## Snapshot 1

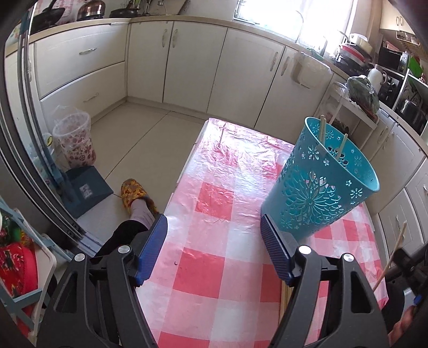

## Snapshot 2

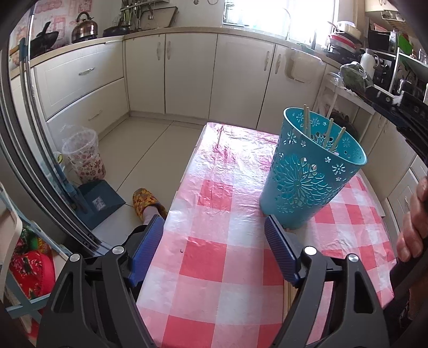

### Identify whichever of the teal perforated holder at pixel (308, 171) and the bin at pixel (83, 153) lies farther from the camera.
The bin.

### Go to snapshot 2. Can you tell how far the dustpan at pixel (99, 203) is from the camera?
Around 682 millimeters.

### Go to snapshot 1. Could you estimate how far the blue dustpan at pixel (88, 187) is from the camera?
Around 635 millimeters.

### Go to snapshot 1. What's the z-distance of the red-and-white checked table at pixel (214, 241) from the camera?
Around 208 millimeters.

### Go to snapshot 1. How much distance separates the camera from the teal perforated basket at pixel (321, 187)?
Around 141 millimeters.

